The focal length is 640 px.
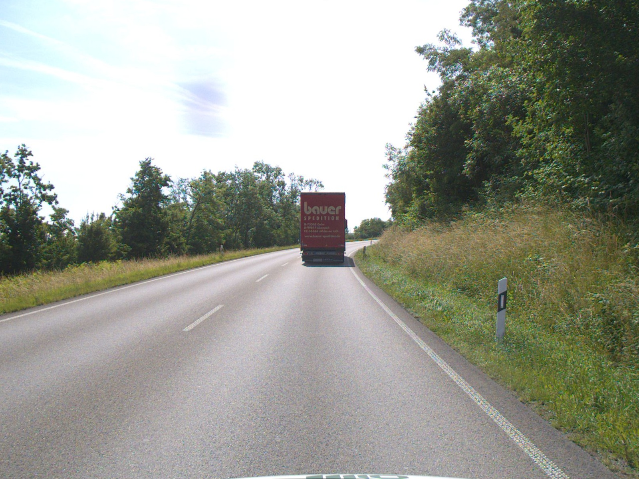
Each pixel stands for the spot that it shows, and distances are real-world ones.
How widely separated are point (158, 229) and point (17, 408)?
241 feet

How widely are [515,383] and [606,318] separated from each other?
11.5ft

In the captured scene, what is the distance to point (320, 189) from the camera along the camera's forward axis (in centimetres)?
3550

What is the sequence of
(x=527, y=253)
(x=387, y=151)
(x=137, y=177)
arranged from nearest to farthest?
(x=527, y=253) < (x=387, y=151) < (x=137, y=177)

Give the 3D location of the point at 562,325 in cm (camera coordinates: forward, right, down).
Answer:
(1071, 405, 135)

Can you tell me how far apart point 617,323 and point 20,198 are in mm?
46168

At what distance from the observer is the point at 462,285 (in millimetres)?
18285

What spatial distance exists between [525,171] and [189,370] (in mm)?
19431

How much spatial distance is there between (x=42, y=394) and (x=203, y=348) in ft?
9.31

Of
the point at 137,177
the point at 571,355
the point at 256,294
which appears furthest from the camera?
the point at 137,177

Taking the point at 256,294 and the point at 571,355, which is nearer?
the point at 571,355

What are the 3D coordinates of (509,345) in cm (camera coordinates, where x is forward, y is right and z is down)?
(889, 263, 139)

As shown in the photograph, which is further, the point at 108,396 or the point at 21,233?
the point at 21,233

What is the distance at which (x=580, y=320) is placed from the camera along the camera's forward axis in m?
10.3

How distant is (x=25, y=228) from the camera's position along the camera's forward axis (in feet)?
150

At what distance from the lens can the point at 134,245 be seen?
7036 centimetres

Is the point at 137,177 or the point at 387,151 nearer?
the point at 387,151

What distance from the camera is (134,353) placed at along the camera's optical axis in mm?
8570

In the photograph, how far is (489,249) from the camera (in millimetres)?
17557

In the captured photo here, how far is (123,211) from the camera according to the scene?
71682mm

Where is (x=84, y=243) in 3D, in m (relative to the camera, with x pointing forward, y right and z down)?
(58.90, -21.38, 0.34)

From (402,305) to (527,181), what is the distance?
10307 mm

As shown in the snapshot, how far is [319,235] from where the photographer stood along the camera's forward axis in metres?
36.0
